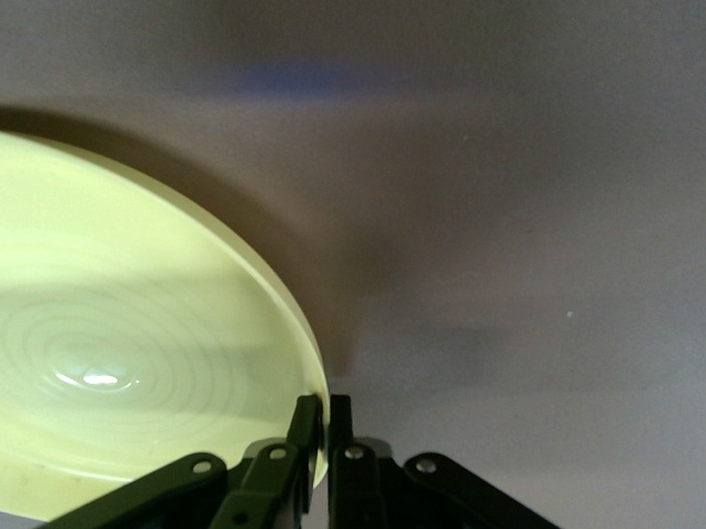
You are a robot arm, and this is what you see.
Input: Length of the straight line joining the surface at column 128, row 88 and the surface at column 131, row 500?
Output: 96mm
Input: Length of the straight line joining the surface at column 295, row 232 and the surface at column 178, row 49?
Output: 54mm
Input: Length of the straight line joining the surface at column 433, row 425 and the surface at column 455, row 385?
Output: 26mm
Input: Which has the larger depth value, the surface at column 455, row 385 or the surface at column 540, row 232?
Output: The surface at column 455, row 385
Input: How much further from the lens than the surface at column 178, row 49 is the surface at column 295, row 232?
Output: 27mm
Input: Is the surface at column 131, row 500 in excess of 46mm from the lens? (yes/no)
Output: Yes
